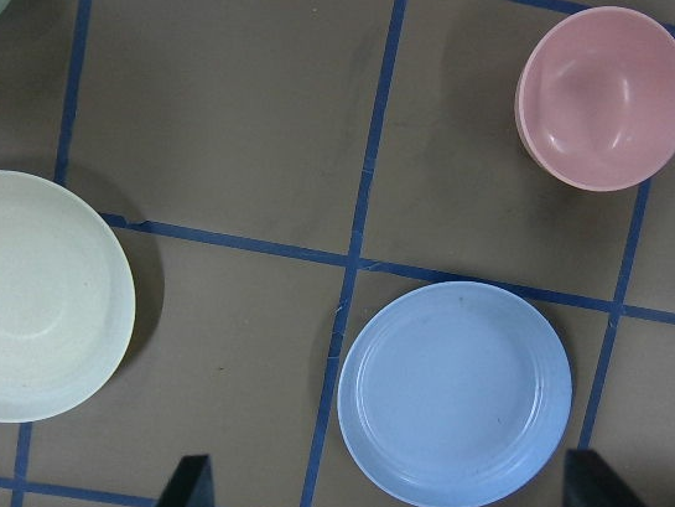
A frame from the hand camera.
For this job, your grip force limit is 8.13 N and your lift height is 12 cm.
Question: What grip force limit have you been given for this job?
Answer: Your grip force limit is 8.13 N.

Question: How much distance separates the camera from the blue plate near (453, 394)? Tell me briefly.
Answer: Around 50.8 cm.

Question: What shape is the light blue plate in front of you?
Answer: The light blue plate is round.

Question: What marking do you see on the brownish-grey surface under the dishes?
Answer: A grid of dark blue lines

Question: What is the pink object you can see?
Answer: A bowl

